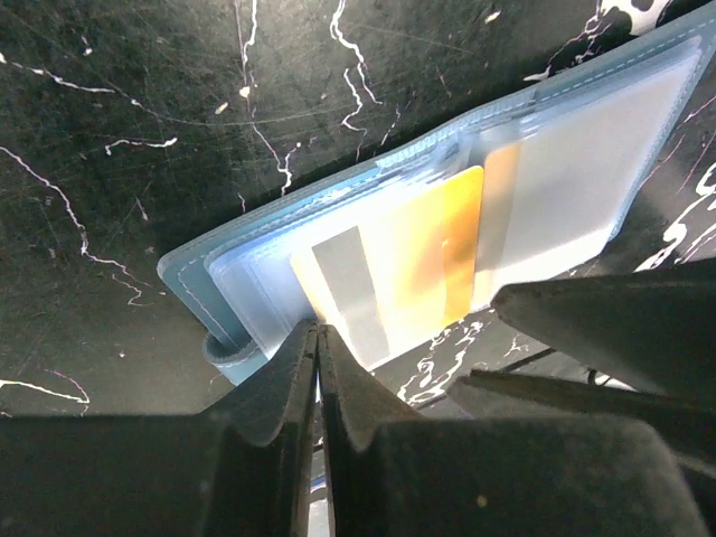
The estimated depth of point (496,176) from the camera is 134 mm.
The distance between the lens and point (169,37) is 77 mm.
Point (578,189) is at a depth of 159 mm.
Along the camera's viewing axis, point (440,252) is 151 mm out.
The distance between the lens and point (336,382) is 94 mm.
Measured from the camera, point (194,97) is 87 mm away.
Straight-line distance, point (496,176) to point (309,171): 53 mm.
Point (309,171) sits 113 mm from the camera.
